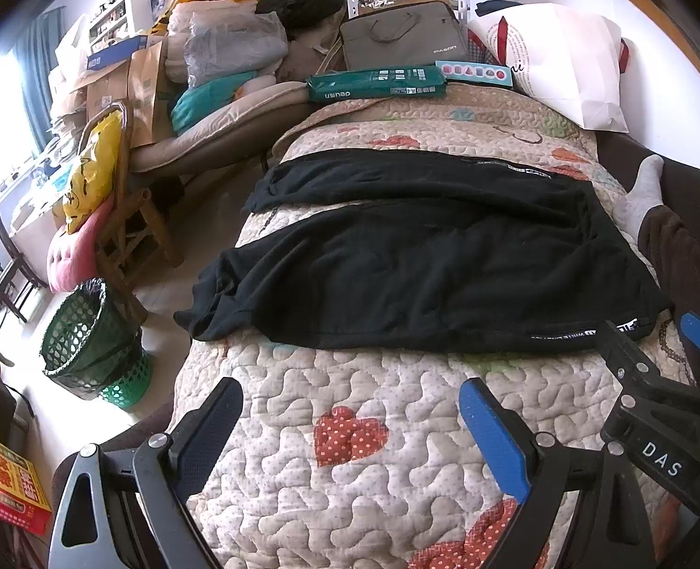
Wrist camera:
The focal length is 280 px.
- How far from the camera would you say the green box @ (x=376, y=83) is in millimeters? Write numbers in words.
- Five hundred thirty-seven millimetres.
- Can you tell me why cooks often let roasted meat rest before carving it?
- So it keeps more of its juices
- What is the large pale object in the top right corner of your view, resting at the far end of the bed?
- It is a white bag with red details.
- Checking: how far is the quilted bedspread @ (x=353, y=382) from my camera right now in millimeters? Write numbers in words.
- One hundred eighty-five millimetres.
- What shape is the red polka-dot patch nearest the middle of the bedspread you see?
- Heart-shaped
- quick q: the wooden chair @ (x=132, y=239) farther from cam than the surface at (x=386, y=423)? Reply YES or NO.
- YES.
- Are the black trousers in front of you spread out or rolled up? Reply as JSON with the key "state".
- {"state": "spread out"}
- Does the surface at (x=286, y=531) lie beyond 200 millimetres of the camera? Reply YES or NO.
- NO.
